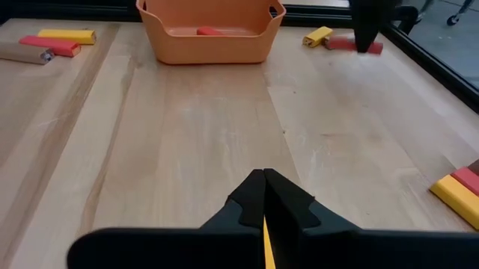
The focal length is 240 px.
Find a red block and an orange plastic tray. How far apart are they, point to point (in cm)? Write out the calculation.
Red block: pixel (65, 48), depth ≈ 34.8 cm
Orange plastic tray: pixel (240, 18), depth ≈ 43.5 cm
Difference across the image ≈ 26.8 cm
Depth difference = 43.5 - 34.8 = 8.7 cm
Total distance = sqrt(difference across the image^2 + depth difference^2) = sqrt(26.8^2 + 8.7^2) = 28.2 cm
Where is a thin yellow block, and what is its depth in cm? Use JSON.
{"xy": [311, 40], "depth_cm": 43.4}
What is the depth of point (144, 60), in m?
0.367
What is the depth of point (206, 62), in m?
0.360
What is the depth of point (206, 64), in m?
0.371
